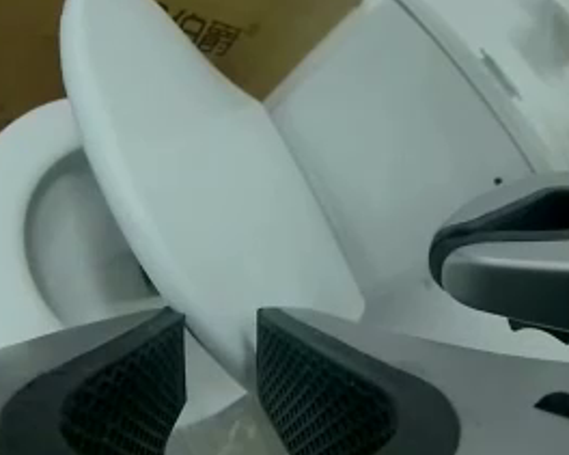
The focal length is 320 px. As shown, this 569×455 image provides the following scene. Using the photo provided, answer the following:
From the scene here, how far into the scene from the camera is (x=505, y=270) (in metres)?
0.116

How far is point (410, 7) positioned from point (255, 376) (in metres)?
0.460

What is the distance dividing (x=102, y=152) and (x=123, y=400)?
7.1 cm

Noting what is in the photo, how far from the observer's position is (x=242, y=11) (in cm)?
50.3

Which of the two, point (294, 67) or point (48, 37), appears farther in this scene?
point (294, 67)

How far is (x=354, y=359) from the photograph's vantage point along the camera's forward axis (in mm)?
77

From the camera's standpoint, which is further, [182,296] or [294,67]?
[294,67]

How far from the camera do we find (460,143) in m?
0.382

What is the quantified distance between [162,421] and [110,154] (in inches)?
3.36

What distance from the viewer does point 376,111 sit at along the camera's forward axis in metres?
0.437

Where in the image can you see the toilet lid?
(177,162)

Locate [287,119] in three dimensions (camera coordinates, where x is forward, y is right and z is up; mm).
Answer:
(521, 9, 177)

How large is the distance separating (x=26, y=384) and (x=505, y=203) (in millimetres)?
189

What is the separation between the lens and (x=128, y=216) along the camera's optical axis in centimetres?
9.4

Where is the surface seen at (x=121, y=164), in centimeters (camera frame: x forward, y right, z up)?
(9.2, -5.1, 1.8)

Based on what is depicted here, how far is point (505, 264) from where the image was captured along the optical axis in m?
0.115

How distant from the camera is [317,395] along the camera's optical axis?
0.273ft

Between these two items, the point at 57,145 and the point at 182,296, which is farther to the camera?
the point at 57,145
